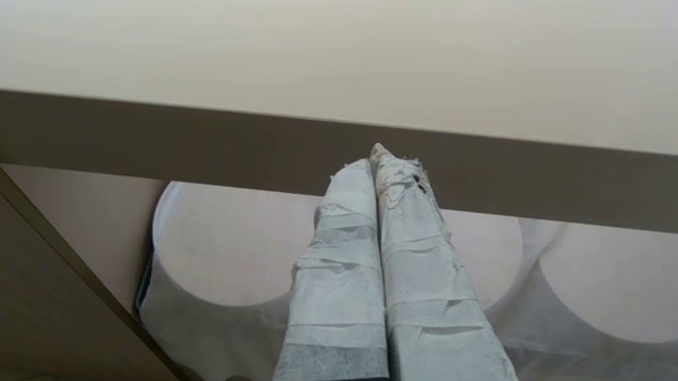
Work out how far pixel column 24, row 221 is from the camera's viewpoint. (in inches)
About 17.3 in
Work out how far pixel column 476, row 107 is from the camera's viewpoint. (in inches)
About 11.7 in
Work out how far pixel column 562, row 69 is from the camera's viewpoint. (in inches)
About 12.5 in
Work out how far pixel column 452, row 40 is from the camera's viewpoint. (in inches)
About 12.8 in
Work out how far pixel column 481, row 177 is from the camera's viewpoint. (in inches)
About 12.8 in
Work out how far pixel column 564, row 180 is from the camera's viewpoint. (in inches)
About 12.7 in
